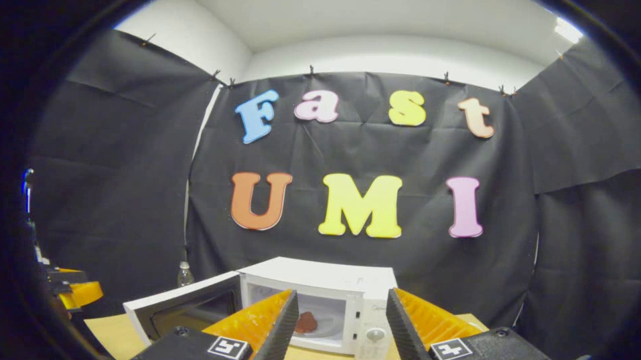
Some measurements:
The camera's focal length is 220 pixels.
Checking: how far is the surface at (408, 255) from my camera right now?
approximately 81.6 cm
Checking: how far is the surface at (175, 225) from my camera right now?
approximately 99.4 cm
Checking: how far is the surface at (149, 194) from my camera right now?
approximately 87.7 cm
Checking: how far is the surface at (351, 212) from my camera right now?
approximately 92.5 cm
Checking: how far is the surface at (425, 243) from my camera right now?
approximately 81.4 cm
